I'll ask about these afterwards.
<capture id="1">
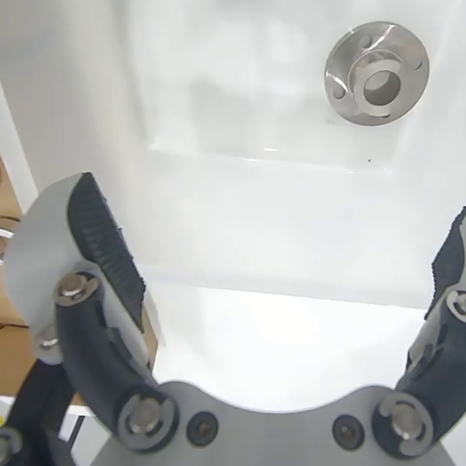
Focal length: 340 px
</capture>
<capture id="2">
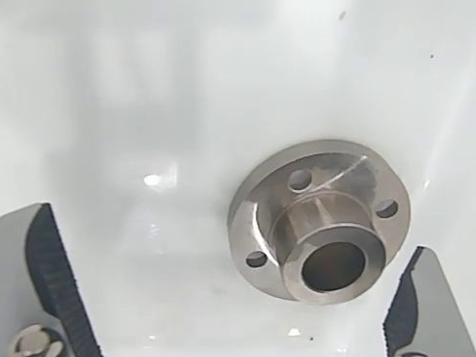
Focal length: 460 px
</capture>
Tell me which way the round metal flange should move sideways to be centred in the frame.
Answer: left
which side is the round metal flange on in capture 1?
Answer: right
